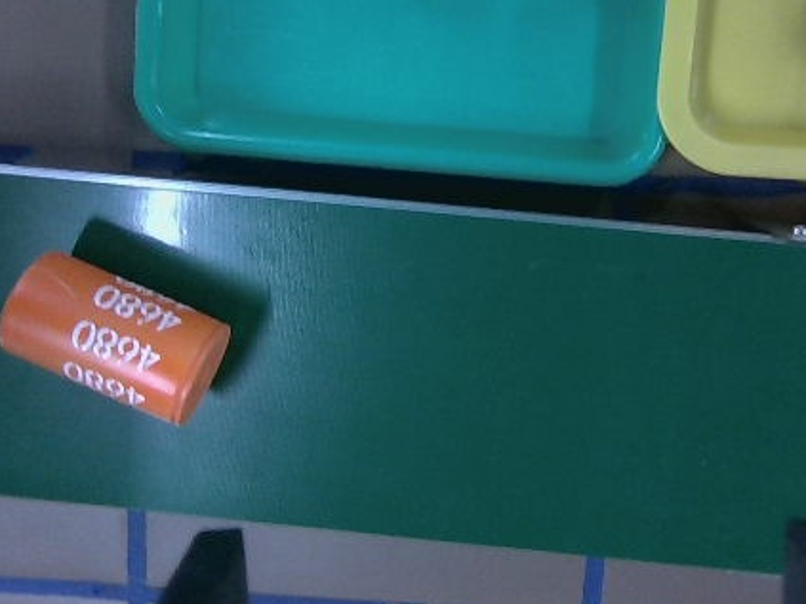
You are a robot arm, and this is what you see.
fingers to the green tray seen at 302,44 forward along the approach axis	28.9 centimeters
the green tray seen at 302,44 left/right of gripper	Left
